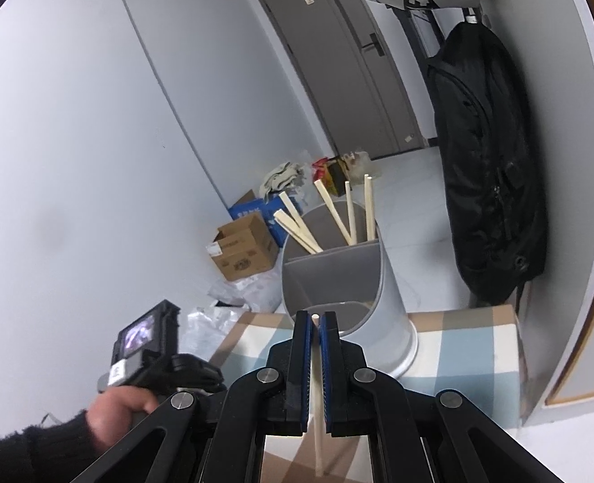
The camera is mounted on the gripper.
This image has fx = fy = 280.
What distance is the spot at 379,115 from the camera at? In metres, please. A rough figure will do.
2.20 m
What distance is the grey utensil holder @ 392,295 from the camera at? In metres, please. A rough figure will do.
0.24 m
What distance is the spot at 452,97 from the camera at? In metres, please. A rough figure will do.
0.27 m
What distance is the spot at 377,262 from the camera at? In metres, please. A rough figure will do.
0.25 m
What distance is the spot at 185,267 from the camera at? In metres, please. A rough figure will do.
1.22 m
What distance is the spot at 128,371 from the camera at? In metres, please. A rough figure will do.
0.20 m
